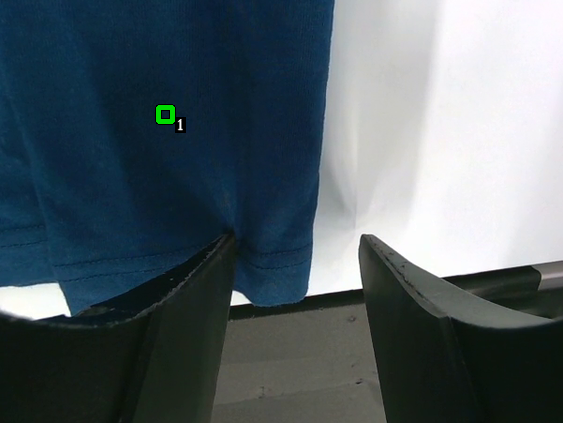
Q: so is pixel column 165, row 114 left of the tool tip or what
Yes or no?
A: Yes
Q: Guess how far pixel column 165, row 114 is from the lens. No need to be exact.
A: 0.12 meters
